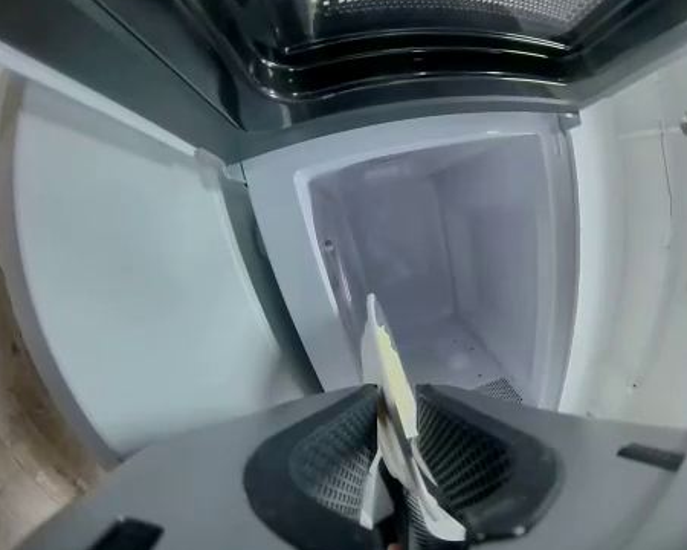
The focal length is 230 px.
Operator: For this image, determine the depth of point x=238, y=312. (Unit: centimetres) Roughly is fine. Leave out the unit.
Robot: 14
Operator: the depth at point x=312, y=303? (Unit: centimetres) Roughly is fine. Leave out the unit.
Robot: 16
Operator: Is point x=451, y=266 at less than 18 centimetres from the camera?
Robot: no
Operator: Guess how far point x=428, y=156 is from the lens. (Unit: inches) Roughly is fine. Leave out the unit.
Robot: 10
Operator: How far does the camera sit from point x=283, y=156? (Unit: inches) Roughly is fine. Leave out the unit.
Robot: 5
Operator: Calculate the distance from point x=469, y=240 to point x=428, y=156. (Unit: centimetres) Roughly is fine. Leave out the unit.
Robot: 15
